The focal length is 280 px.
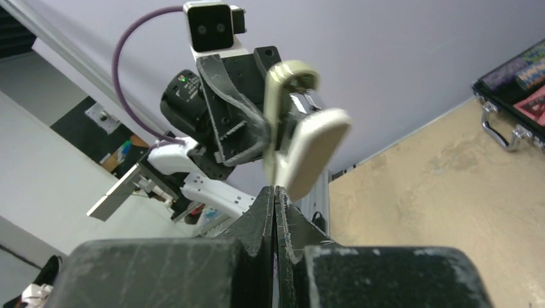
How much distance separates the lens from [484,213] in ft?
1.35

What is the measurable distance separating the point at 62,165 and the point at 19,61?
4.000 feet

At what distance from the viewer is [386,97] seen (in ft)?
2.20

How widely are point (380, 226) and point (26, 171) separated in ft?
9.72

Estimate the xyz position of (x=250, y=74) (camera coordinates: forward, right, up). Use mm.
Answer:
(263, -26, 79)

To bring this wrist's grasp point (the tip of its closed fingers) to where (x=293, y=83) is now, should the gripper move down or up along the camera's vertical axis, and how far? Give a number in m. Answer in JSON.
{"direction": "up", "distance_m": 0.068}

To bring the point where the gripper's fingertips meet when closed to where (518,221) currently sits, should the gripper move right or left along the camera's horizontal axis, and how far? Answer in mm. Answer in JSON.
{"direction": "right", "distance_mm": 326}

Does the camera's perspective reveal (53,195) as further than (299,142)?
Yes

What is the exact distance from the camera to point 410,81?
64.1 cm

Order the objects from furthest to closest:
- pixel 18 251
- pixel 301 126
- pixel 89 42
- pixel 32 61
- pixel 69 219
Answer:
pixel 32 61, pixel 69 219, pixel 18 251, pixel 89 42, pixel 301 126

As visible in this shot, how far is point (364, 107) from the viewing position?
0.69 metres

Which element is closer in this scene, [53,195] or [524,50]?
[524,50]

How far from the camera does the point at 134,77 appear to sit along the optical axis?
742 millimetres

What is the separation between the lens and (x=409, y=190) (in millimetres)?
547

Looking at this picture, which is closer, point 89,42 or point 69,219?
point 89,42

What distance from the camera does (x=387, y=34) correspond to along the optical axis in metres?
0.59

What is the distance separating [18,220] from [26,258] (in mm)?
313

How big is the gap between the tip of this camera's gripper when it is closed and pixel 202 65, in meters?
0.15

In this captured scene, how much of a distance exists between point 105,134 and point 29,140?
203.5 centimetres

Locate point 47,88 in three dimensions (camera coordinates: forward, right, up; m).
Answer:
(2.845, -2.380, 0.713)

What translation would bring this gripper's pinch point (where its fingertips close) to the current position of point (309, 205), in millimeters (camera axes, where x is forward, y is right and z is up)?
(607, 88, -103)

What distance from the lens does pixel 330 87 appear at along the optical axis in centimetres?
67.6

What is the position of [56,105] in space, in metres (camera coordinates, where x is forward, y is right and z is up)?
(2.819, -2.266, 0.536)

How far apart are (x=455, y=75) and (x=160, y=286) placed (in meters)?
0.75

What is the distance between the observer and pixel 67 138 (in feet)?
3.61

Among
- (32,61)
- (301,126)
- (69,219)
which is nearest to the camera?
(301,126)

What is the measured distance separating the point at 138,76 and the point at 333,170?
1.953 ft
